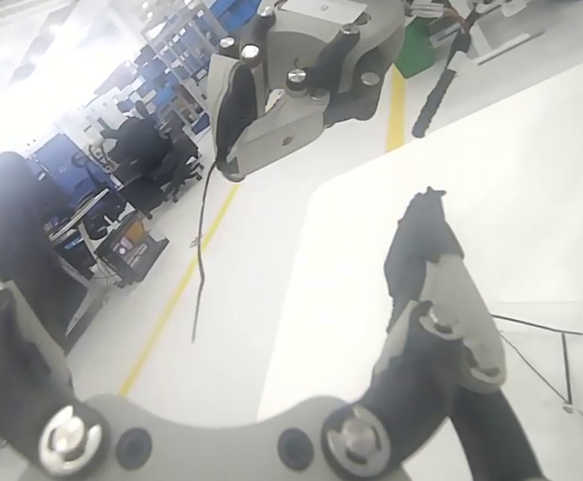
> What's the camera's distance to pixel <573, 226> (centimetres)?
48.5 centimetres, roughly.
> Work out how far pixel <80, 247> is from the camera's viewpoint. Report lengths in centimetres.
Estimated at 322.4 centimetres.
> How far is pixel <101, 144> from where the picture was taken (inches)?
It's 168.4 inches away.
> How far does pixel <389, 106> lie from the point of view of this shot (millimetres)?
Looks like 2648 millimetres.
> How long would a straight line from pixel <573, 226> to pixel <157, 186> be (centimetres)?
Estimated: 454.7 centimetres.
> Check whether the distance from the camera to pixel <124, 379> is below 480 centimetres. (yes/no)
yes
